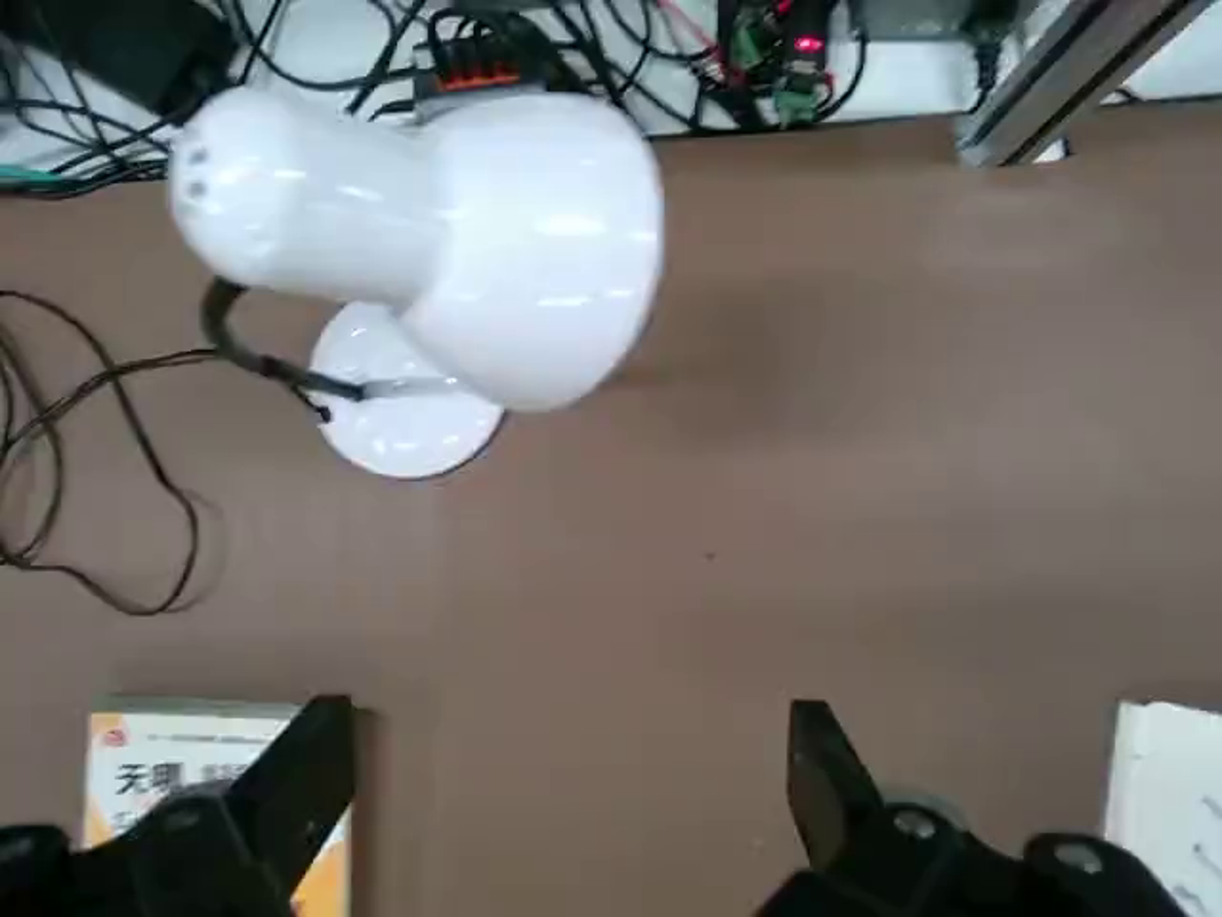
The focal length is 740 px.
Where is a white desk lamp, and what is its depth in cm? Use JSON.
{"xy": [485, 237], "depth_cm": 22.5}
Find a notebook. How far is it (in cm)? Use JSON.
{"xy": [1165, 788], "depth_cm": 47.8}
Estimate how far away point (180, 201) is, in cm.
19.2
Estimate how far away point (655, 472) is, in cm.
51.6
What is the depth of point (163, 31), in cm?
53.2
